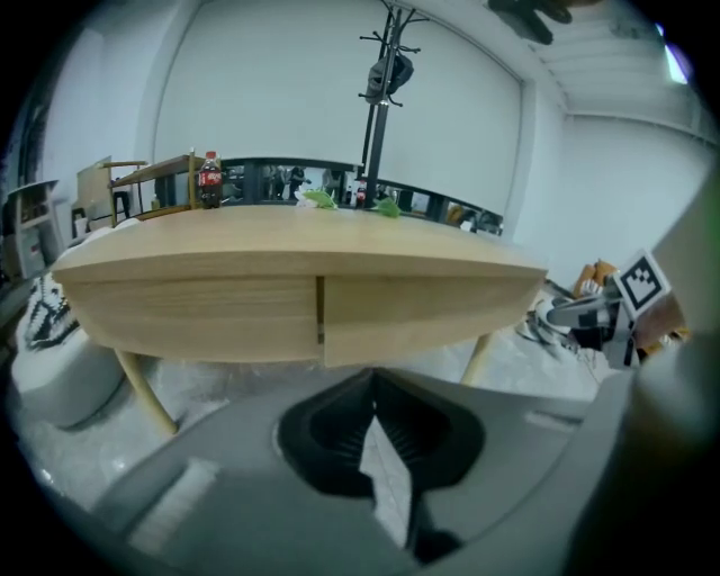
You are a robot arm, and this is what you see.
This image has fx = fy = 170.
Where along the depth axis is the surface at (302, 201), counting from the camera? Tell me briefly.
About 0.413 m from the camera.
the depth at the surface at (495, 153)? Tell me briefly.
Estimated at 1.191 m.
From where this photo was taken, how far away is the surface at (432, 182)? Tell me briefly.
Somewhere near 1.249 m.
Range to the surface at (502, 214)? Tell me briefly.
Estimated at 1.553 m.
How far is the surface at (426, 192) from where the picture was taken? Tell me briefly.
The camera is 1.334 m from the surface at (426, 192).
